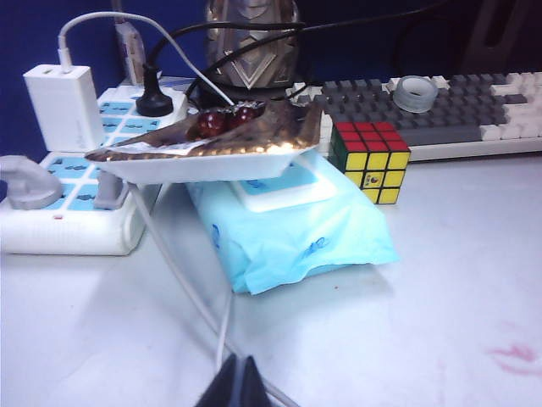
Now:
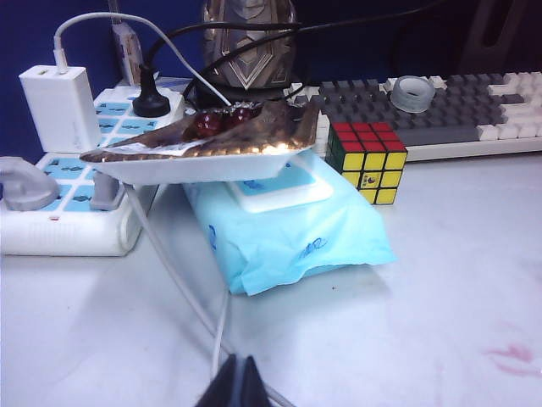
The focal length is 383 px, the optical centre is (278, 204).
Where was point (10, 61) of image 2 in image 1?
[13, 60]
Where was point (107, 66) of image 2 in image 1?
[110, 65]
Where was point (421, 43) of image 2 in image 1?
[424, 43]
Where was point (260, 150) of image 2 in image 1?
[265, 149]
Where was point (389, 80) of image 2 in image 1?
[391, 80]
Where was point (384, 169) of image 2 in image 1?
[387, 168]
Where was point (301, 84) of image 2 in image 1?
[303, 84]
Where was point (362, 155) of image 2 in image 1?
[365, 155]
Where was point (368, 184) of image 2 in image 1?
[371, 184]
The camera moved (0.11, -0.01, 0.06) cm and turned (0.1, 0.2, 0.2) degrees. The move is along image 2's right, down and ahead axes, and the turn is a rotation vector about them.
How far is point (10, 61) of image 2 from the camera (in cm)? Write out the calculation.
Match in image 1: (13, 60)
Lens distortion: small
Corrected for the turn = (13, 60) rotated by (-0.1, -0.2, -0.2) degrees = (11, 61)
Parallax in x = 11 - 10 = 1 px, too small to triangulate
Depth ≈ 34.8 cm
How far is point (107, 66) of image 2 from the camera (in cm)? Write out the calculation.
Match in image 1: (110, 65)
Lens distortion: small
Corrected for the turn = (110, 65) rotated by (-0.1, -0.2, -0.2) degrees = (108, 66)
Parallax in x = 108 - 107 = 1 px, too small to triangulate
Depth ≈ 53.9 cm
